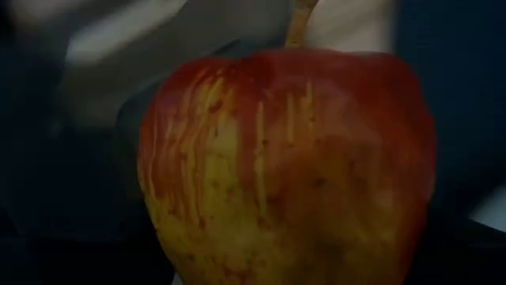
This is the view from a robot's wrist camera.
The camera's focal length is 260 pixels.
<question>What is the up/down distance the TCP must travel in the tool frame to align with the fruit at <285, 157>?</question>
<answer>3.4 cm up</answer>
